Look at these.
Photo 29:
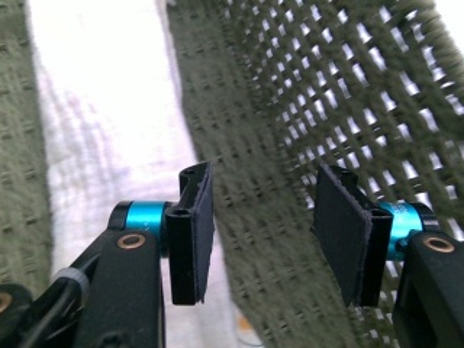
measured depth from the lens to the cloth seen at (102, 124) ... 17.6 cm
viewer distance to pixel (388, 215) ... 7.2 cm
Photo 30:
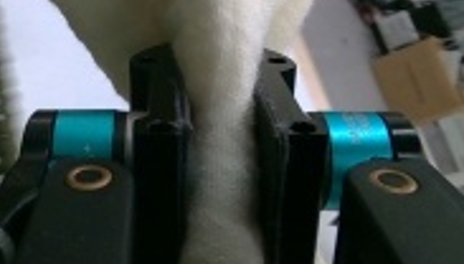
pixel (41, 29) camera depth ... 33.6 cm
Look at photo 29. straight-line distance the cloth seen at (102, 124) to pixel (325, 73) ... 12.1 cm
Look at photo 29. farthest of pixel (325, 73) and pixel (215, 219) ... Pixel (215, 219)
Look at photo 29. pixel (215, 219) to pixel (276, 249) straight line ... 3.9 cm
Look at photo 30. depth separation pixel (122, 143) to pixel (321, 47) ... 268.5 cm
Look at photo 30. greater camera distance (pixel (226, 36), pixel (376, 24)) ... Pixel (376, 24)
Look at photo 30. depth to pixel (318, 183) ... 8.3 cm
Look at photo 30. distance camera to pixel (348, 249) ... 7.6 cm
